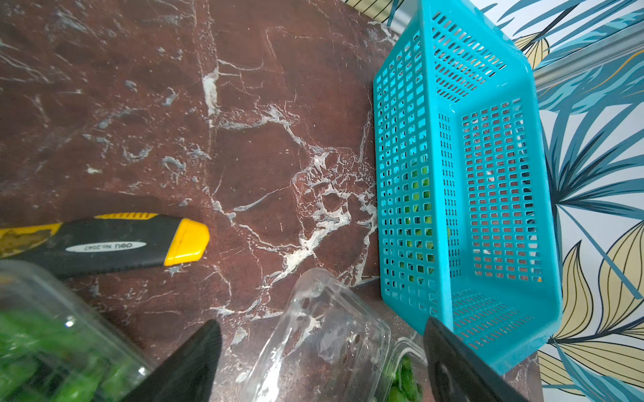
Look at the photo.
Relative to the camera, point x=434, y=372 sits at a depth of 86 mm.
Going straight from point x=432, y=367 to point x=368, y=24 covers 378 mm.
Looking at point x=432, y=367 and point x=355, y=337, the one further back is point x=355, y=337.
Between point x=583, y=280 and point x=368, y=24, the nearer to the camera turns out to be point x=368, y=24.
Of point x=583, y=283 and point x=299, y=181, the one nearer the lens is point x=299, y=181.
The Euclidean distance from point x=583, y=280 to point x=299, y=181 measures 652 mm.
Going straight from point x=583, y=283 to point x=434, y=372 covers 654 mm.
